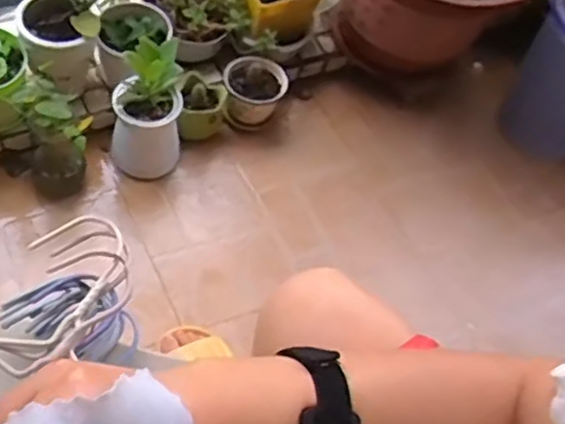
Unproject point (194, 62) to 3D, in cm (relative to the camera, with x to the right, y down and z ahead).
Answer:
(-15.0, -23.9, 110.4)

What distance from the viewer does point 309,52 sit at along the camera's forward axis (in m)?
1.18

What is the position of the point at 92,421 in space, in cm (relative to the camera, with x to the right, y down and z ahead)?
(-8.3, 9.1, 27.4)

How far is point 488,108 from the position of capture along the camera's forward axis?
4.131 feet

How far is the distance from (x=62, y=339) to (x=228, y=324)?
52.9 centimetres

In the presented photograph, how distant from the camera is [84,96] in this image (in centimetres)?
107.1

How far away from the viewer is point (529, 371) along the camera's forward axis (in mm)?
407

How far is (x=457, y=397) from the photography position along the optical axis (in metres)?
0.41

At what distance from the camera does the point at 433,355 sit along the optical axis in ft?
1.41

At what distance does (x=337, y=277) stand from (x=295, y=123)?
0.69 metres

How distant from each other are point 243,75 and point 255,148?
11.6 centimetres

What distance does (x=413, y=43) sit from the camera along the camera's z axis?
1096 mm

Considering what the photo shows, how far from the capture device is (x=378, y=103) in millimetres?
1189

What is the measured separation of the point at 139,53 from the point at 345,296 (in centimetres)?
57.2

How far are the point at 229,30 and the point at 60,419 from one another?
0.90m

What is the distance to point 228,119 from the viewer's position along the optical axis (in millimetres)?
1108

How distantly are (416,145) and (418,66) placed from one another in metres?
0.12

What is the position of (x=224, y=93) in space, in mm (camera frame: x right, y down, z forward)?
(-99, -182, 1062)
